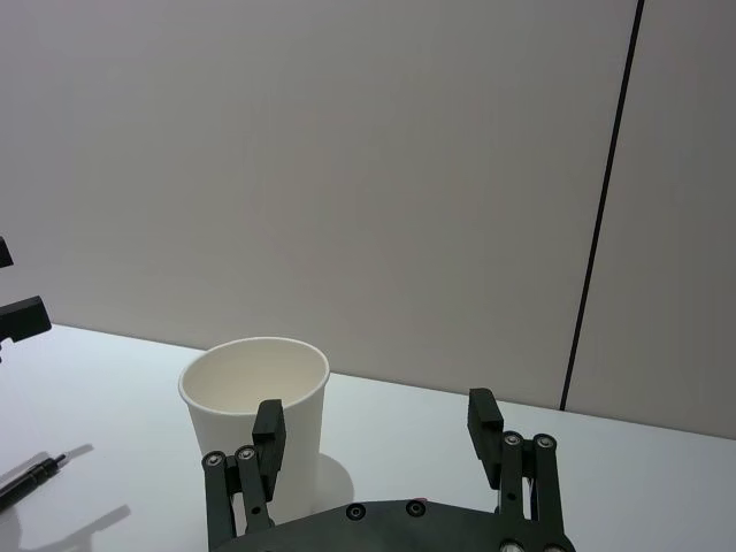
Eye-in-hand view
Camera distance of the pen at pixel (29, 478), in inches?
It's about 13.5 inches away.
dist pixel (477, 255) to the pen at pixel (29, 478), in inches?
Just about 15.7 inches.
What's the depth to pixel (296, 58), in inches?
Close to 15.0 inches.
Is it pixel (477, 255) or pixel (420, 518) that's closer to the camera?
Pretty sure it's pixel (420, 518).
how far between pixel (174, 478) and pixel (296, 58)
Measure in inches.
Around 14.1 inches, point to point.
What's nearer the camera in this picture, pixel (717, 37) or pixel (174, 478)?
That's pixel (717, 37).
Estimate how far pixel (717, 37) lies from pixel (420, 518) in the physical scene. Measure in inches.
Close to 14.4 inches.
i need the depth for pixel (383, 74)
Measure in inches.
That's 14.4 inches.
